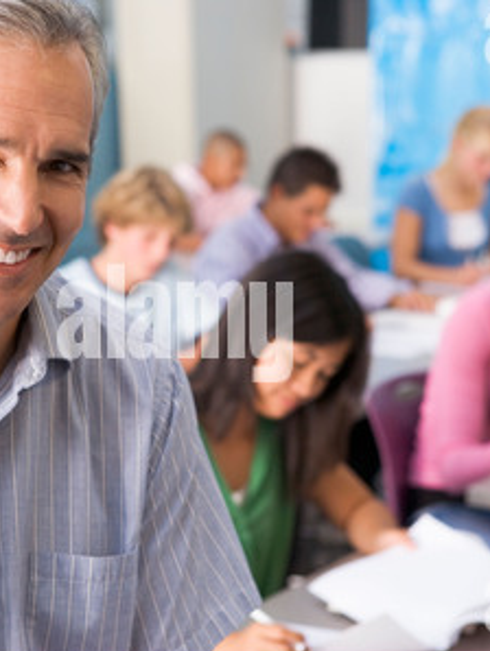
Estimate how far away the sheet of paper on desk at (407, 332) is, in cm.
381.8
